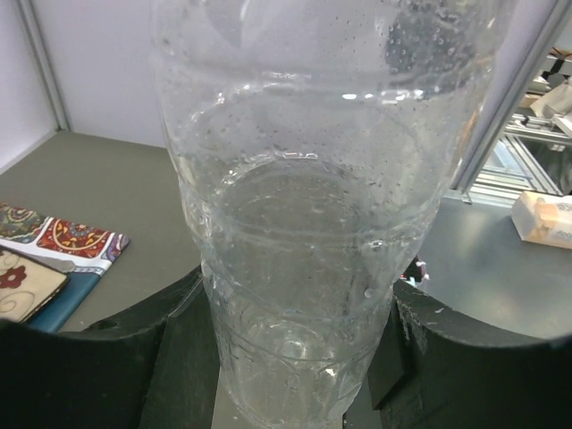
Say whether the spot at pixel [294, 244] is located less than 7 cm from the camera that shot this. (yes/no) no
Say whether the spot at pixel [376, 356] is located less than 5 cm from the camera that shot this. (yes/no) no
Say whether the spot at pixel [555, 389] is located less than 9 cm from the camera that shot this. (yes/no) yes
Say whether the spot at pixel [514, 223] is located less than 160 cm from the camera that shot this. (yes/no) yes
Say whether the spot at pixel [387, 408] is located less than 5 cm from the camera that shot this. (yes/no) no
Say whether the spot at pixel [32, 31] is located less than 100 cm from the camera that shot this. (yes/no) yes
